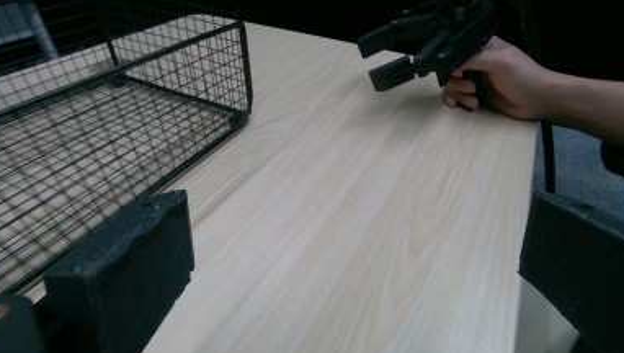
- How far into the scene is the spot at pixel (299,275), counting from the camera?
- 229 millimeters
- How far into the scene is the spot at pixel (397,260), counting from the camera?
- 237 millimeters
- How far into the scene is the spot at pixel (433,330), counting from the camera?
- 199 millimeters
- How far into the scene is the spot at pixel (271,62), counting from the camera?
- 498 millimeters
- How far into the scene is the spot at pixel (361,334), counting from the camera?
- 198 millimeters
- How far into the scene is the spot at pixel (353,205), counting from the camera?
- 278 millimeters
